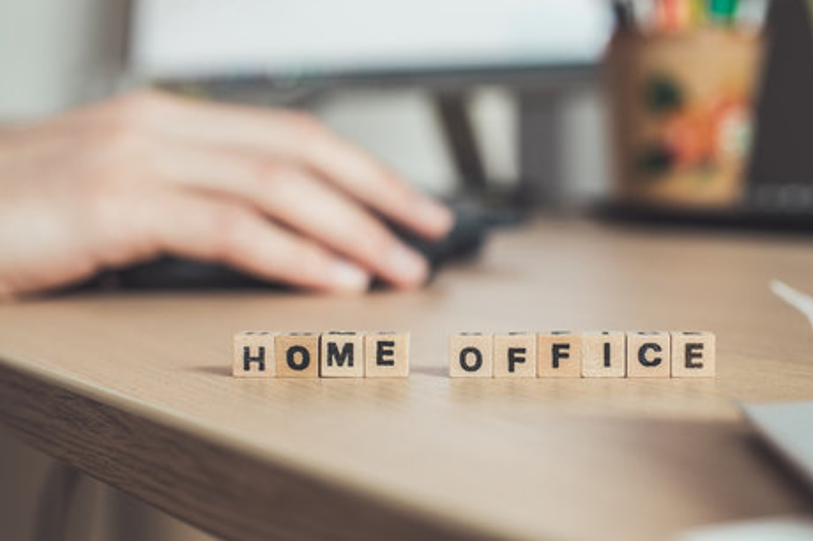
width of the pencil holder cup	0.08 meters
